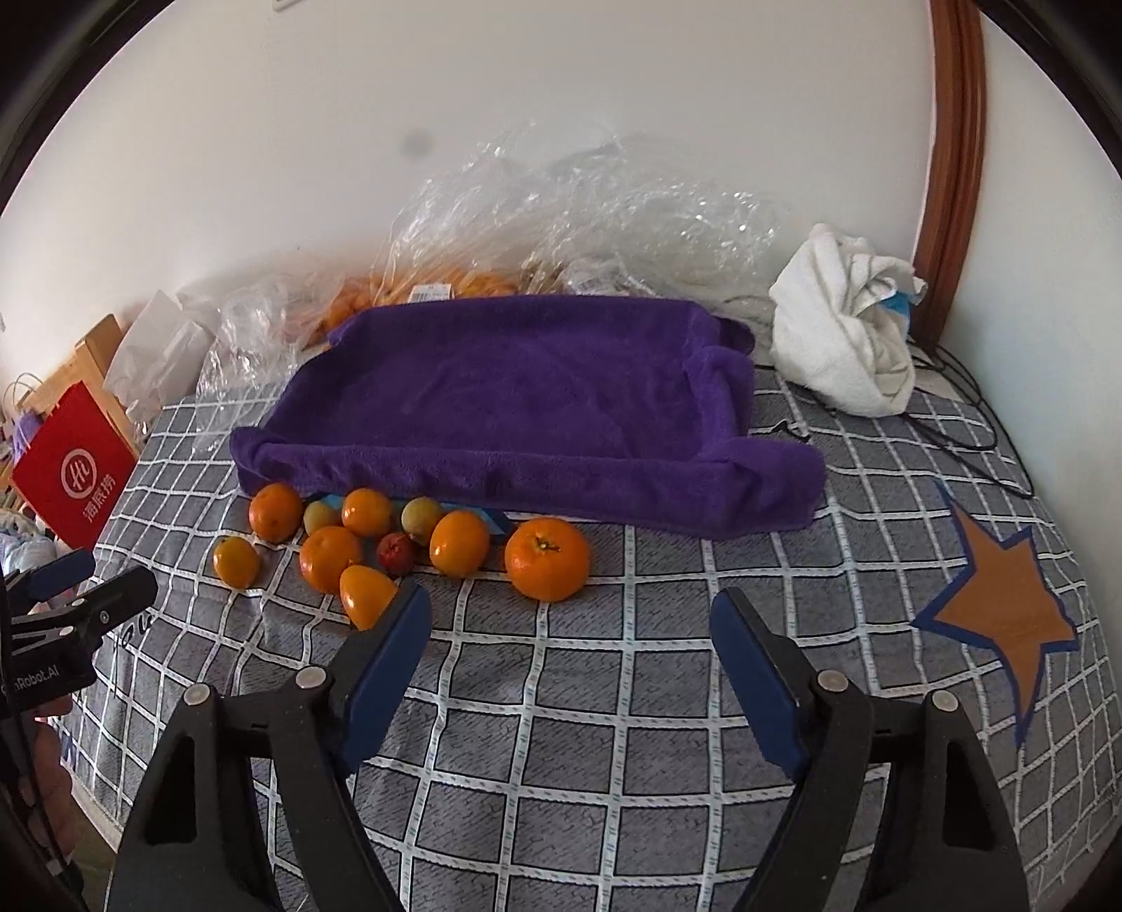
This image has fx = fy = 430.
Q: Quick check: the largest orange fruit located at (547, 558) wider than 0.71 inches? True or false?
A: true
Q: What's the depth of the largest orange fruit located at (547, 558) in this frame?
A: 7.8 inches
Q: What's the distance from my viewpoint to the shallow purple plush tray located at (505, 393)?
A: 12.7 inches
